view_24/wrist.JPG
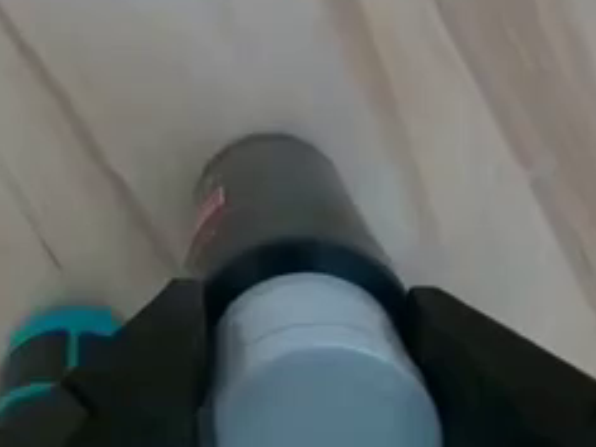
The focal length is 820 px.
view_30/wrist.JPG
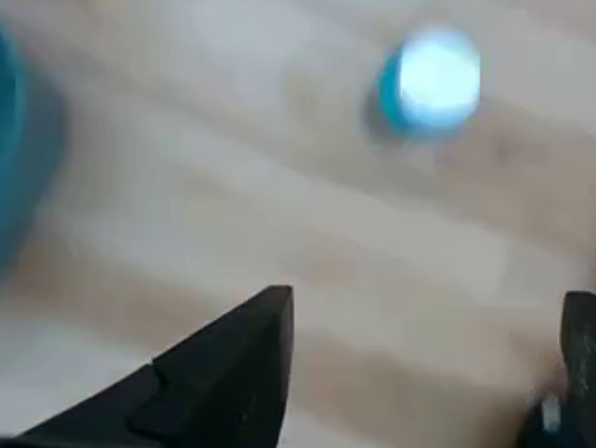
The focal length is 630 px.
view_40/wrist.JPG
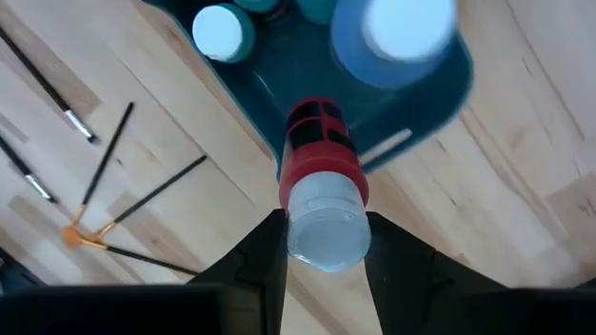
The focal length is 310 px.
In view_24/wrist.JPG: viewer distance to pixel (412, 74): 18.4 centimetres.
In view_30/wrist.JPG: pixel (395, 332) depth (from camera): 30.2 centimetres.
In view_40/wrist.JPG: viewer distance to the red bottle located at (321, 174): 10.6 centimetres.
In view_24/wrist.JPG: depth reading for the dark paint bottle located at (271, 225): 11.4 centimetres.
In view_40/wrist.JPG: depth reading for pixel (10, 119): 30.4 centimetres.
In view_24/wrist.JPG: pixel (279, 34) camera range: 17.4 centimetres.
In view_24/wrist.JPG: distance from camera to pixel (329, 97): 18.1 centimetres.
